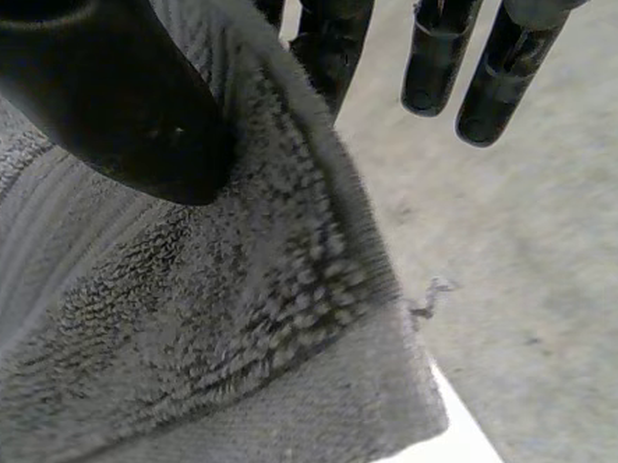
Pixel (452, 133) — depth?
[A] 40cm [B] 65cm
B
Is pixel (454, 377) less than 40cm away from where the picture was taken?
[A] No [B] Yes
A
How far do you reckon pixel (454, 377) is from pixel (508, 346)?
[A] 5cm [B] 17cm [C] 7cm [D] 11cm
C
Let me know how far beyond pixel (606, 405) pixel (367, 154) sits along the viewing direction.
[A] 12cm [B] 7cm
A
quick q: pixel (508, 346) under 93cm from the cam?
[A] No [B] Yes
B
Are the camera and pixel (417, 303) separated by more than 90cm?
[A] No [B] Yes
A
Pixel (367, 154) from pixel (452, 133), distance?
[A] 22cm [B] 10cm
B
